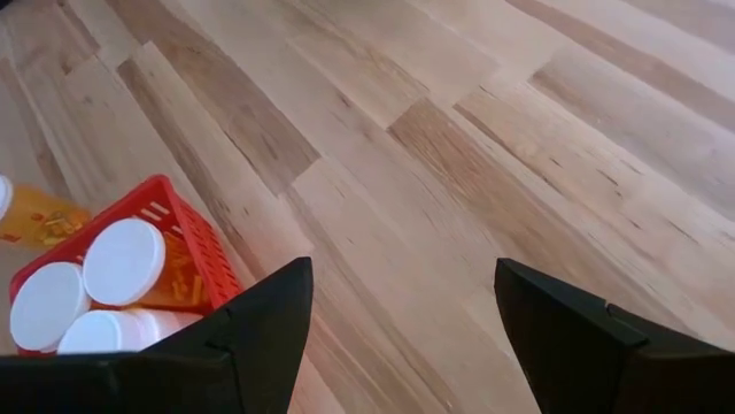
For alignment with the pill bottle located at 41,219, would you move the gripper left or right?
Left

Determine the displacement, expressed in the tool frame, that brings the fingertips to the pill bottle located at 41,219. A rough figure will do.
Left 24 cm; down 4 cm; forward 14 cm

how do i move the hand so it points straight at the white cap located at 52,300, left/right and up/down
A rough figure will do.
Left 18 cm; down 6 cm

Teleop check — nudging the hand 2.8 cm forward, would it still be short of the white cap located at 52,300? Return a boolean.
True

